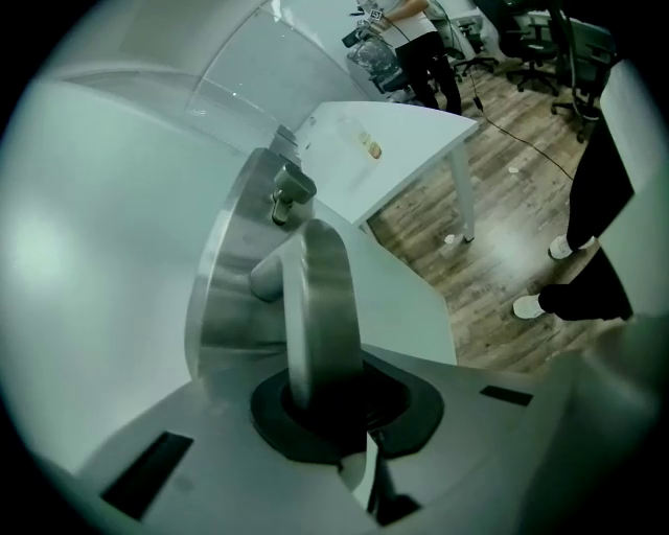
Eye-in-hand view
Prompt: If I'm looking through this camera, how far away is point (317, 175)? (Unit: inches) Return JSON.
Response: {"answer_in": 29}

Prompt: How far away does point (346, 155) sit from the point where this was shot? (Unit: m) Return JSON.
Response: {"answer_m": 0.60}

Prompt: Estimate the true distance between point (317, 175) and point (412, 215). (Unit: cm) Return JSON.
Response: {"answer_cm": 74}

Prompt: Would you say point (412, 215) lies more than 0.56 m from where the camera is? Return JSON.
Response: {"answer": true}

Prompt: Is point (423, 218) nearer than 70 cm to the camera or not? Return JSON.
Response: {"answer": false}

